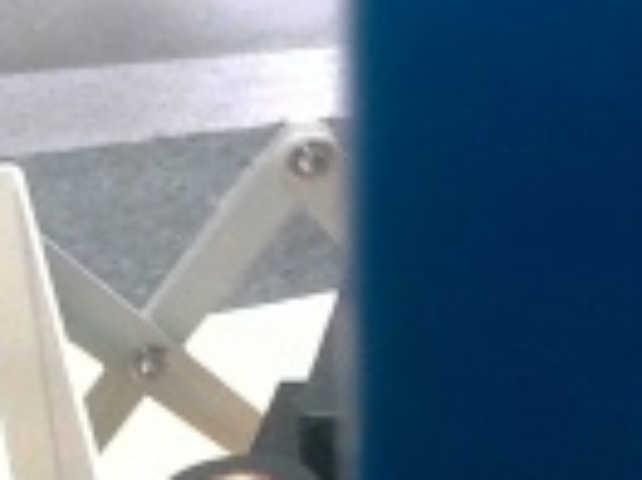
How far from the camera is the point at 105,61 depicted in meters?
1.70

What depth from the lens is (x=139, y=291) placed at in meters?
1.33

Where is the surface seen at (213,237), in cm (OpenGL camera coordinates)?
(-2.1, 0.0, -22.6)

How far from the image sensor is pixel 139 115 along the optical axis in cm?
160.2

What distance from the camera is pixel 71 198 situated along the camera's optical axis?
4.766 feet

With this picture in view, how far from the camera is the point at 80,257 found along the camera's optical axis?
4.482 ft

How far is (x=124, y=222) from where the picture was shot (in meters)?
1.42

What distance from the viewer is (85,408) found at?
0.24 metres

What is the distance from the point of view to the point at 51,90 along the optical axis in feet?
5.37

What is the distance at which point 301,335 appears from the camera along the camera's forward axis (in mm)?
383
